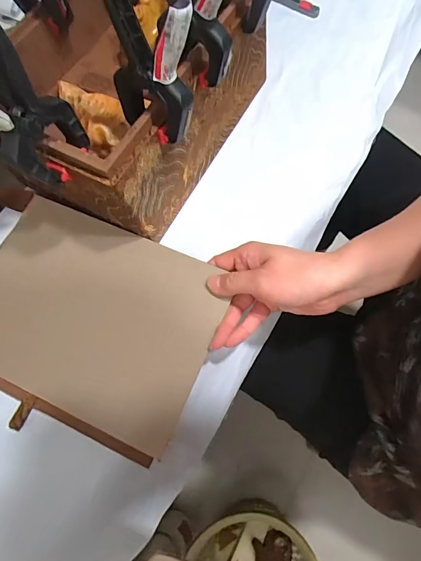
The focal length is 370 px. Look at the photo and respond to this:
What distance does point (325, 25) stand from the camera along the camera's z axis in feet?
1.574

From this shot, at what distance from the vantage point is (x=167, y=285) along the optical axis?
0.372 m

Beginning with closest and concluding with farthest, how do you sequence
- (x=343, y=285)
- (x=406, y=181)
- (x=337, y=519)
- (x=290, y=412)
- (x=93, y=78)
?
(x=343, y=285), (x=93, y=78), (x=290, y=412), (x=406, y=181), (x=337, y=519)

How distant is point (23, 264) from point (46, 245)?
0.093 feet

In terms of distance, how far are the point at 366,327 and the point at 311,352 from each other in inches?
2.95

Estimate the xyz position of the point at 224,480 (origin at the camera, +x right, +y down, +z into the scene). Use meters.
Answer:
(0.044, 0.515, 1.013)

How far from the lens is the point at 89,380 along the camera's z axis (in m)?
0.361

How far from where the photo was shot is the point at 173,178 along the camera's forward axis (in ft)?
1.224

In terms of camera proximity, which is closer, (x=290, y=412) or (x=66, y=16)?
(x=66, y=16)

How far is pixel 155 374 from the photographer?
355 mm

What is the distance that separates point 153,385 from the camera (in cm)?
35.3

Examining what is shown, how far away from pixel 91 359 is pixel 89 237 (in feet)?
0.398

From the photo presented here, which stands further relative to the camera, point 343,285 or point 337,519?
point 337,519

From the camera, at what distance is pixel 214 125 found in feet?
1.304

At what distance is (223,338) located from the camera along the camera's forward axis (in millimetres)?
341

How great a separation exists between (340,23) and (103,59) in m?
0.324

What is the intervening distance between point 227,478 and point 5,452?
78.6 cm

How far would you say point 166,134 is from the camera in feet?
1.021

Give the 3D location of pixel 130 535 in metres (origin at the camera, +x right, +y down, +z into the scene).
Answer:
(-0.069, 0.232, 0.373)

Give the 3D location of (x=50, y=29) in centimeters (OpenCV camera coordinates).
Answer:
(-15.5, -24.8, 37.0)

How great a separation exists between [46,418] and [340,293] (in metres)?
0.284

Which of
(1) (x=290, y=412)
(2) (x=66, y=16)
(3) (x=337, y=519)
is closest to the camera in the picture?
(2) (x=66, y=16)
